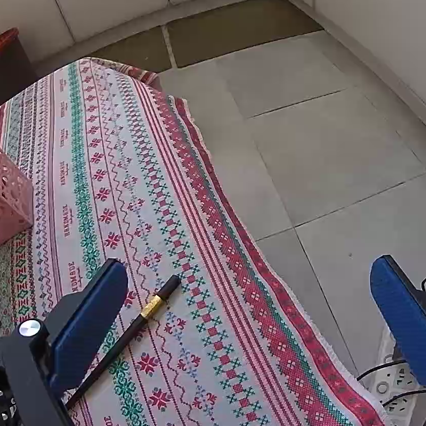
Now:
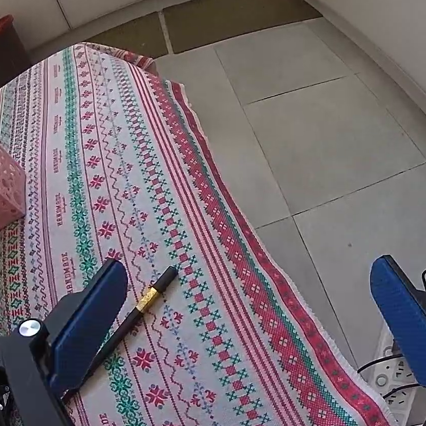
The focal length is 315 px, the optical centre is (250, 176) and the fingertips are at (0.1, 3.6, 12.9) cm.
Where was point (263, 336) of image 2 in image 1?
[262, 341]
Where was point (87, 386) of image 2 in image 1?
[92, 390]
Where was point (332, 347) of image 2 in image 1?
[329, 352]
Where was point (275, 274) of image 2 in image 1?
[274, 282]
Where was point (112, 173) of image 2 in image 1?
[118, 186]
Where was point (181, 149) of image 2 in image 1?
[184, 163]
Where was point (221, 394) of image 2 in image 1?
[221, 397]
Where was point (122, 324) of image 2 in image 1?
[127, 330]
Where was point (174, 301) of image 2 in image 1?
[178, 308]
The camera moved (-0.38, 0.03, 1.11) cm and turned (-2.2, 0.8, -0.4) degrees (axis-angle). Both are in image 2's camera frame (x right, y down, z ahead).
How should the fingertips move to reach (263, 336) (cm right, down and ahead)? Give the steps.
Same point in image 1: (262, 341)
Lens distortion: too large to triangulate
Depth by eye ≈ 18.9 cm
Right of the camera ≈ 0.9 cm
Down from the camera ≈ 10.6 cm
Offset = (right, down, depth) − fingertips = (0.9, 10.6, 18.9) − (0.1, 3.6, 12.9) = (0.8, 7.0, 6.0) cm
Between the fingers? no
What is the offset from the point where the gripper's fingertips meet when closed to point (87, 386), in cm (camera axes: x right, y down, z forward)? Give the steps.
Same point in image 1: (92, 390)
Lens distortion: too large to triangulate
Depth by eye ≈ 17.3 cm
Right of the camera ≈ -12.2 cm
Down from the camera ≈ 15.8 cm
Offset = (right, down, depth) − fingertips = (-12.2, 15.8, 17.3) − (0.1, 3.6, 12.9) = (-12.3, 12.2, 4.4) cm
Between the fingers? no
